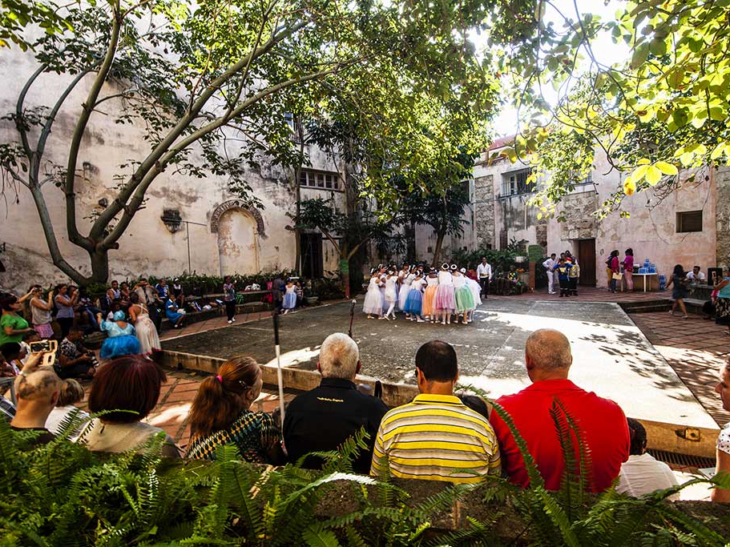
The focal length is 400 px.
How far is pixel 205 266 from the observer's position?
14585 mm

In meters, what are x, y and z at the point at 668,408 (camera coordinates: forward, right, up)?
(3.98, 3.06, -1.36)

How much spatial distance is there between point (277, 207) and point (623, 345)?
43.6 feet

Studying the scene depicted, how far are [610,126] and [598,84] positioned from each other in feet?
2.49

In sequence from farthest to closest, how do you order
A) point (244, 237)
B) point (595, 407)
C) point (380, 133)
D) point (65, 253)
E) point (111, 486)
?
point (244, 237)
point (65, 253)
point (380, 133)
point (595, 407)
point (111, 486)

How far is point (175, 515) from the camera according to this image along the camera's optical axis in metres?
1.11

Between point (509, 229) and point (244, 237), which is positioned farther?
point (509, 229)

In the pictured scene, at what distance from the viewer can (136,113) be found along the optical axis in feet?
43.5

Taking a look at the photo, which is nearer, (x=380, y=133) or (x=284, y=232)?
(x=380, y=133)

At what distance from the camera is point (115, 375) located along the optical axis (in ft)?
7.35

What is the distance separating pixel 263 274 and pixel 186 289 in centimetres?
328

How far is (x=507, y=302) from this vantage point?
13.7 m

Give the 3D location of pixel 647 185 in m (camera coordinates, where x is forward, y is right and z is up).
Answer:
(10.50, 7.50, 2.34)

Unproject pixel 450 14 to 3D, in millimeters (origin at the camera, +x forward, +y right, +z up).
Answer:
(3838, 826, 2486)

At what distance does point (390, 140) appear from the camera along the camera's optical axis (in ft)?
23.6

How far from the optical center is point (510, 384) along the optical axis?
496 centimetres

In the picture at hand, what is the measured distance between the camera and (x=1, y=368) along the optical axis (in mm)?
5237

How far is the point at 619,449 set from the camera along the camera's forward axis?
1.75 metres

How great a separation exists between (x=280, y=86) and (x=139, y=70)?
5.95m

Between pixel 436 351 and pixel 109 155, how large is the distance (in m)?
14.1

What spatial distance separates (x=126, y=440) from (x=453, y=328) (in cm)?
773

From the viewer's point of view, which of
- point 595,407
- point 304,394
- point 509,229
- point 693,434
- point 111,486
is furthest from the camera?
point 509,229

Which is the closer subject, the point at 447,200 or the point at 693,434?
the point at 693,434
